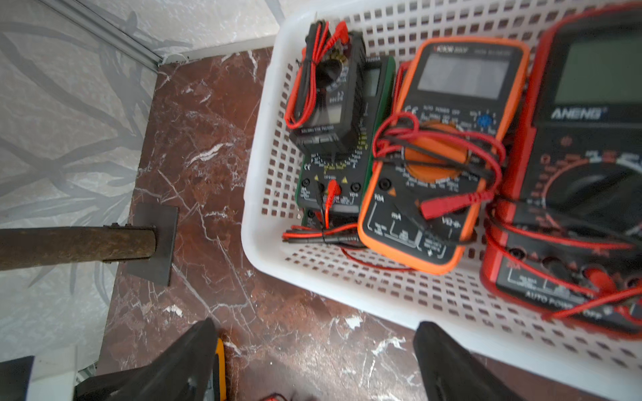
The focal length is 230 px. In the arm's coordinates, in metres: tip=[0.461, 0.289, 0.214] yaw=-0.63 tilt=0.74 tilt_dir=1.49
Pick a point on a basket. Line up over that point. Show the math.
Basket: pixel (580, 358)
Going straight down, the gripper lands at: (368, 285)
Offset right in the image ≈ 0.122 m
Offset up in the image ≈ -0.027 m
Image right, in the arm's axes = (cos(yaw), sin(yaw)) = (cos(-0.63), sin(-0.63)) = (0.808, -0.589)
Image up, in the arm's axes = (-sin(yaw), cos(yaw)) = (0.589, 0.808)
Move = offset right × image right + offset up × image up = 0.122 × (0.808, -0.589) + (-0.027) × (0.589, 0.808) = (0.083, -0.094) m
Goal = tip + move = (0.461, 0.289) + (0.083, -0.094) = (0.544, 0.195) m
Distance to move = √(0.083² + (-0.094)²) = 0.125 m
Already lined up (within 0.02 m)? 0.125 ≥ 0.02, so no
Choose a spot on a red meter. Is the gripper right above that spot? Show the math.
Red meter: pixel (562, 261)
Going straight down, the gripper lands at: (368, 285)
Offset right in the image ≈ 0.128 m
Offset up in the image ≈ 0.024 m
Image right, in the arm's axes = (cos(yaw), sin(yaw)) = (cos(-0.63), sin(-0.63)) = (0.808, -0.589)
Image up, in the arm's axes = (-sin(yaw), cos(yaw)) = (0.589, 0.808)
Move = offset right × image right + offset up × image up = 0.128 × (0.808, -0.589) + 0.024 × (0.589, 0.808) = (0.118, -0.056) m
Goal = tip + move = (0.461, 0.289) + (0.118, -0.056) = (0.579, 0.233) m
Distance to move = √(0.118² + (-0.056)²) = 0.131 m
Lined up (within 0.02 m)? 0.131 ≥ 0.02, so no
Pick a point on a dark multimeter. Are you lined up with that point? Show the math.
Dark multimeter: pixel (466, 74)
Going straight down, the gripper lands at: (368, 285)
Offset right in the image ≈ 0.081 m
Offset up in the image ≈ 0.153 m
Image right, in the arm's axes = (cos(yaw), sin(yaw)) = (cos(-0.63), sin(-0.63)) = (0.808, -0.589)
Image up, in the arm's axes = (-sin(yaw), cos(yaw)) = (0.589, 0.808)
Move = offset right × image right + offset up × image up = 0.081 × (0.808, -0.589) + 0.153 × (0.589, 0.808) = (0.156, 0.076) m
Goal = tip + move = (0.461, 0.289) + (0.156, 0.076) = (0.617, 0.365) m
Distance to move = √(0.156² + 0.076²) = 0.174 m
Lined up (within 0.02 m)? 0.174 ≥ 0.02, so no
